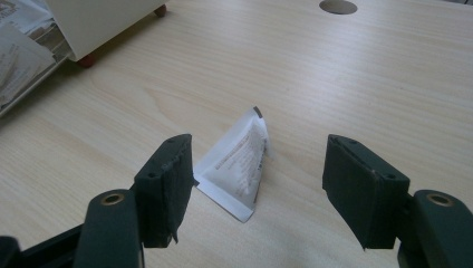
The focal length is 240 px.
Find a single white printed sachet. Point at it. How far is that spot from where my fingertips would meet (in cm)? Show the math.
Where the fingertips would meet: pixel (255, 148), depth ≈ 11.2 cm
Single white printed sachet: pixel (238, 168), depth ≈ 15.7 cm
Forward = object depth − fingertip depth = 15.7 − 11.2 = 4.5 cm
Right of the fingertips ≈ -0.7 cm
Down from the fingertips ≈ 1.6 cm
Straight-line distance = √(forward² + right² + down²) = √(4.5² + (-0.7)² + 1.6²) = 4.8 cm
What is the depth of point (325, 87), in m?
0.22
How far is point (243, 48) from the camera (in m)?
0.26
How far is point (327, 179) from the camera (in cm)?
9.7
